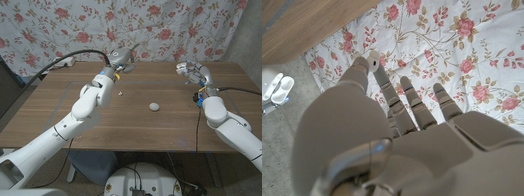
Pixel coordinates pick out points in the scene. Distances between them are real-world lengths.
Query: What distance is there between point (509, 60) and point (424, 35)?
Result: 31.1 centimetres.
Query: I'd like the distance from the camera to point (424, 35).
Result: 50.1 centimetres.
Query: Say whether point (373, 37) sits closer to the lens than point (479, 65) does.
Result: No.
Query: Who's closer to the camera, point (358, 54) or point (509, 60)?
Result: Point (509, 60).
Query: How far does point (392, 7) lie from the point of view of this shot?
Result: 51.0 centimetres.
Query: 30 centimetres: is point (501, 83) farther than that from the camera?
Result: Yes.
